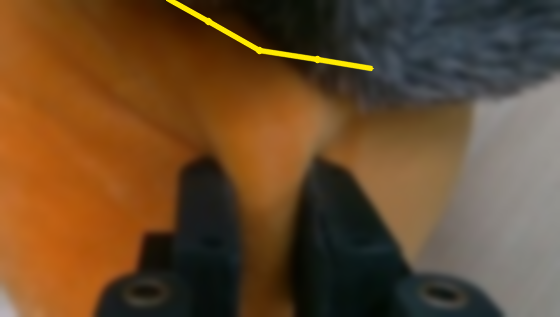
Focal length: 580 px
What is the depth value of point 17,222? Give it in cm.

11.8 cm.

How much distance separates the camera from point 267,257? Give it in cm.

9.7 cm.

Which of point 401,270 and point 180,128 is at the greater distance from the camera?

Point 180,128.

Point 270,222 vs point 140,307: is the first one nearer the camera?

No.

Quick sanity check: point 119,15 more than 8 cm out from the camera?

Yes.

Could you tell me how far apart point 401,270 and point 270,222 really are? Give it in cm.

2.5 cm.

